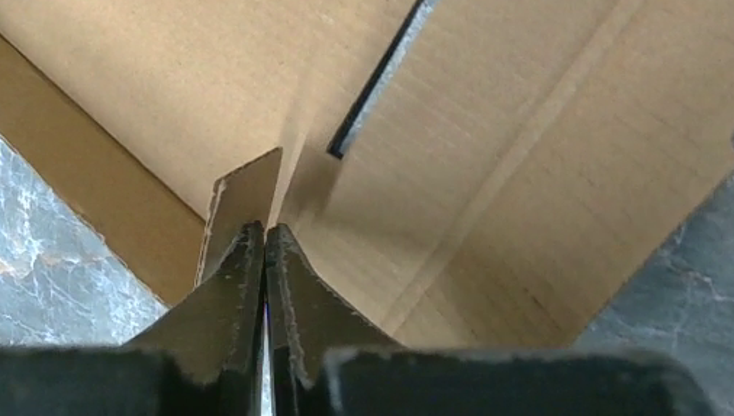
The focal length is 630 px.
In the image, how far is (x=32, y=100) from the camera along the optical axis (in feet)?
0.578

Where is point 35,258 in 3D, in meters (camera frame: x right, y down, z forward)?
(-0.120, 0.019, 0.214)

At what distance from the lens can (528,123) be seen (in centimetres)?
13.5

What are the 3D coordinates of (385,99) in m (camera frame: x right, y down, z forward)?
(0.004, -0.025, 0.146)

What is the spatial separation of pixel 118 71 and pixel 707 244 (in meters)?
0.152

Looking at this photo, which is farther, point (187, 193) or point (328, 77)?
point (187, 193)

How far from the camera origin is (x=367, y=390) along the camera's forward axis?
34 millimetres

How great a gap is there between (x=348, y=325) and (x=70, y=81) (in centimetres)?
14.4

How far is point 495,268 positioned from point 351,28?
0.208ft

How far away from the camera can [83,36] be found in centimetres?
17.8

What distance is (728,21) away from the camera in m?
0.118

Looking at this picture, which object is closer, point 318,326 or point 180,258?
point 318,326

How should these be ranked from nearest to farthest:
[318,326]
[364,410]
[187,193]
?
[364,410] → [318,326] → [187,193]

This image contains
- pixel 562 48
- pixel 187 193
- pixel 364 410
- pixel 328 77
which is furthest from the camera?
pixel 187 193

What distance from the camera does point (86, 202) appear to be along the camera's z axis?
0.516ft

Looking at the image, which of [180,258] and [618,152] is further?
[180,258]

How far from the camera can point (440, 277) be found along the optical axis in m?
0.151

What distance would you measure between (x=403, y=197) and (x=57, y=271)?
5.31 inches

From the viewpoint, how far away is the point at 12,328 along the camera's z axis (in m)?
0.230

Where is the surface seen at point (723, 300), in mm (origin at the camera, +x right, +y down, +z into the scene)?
(66, 17, 130)

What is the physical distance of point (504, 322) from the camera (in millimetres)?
147

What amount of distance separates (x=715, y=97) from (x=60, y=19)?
0.568ft

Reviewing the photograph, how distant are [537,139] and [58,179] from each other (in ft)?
0.394
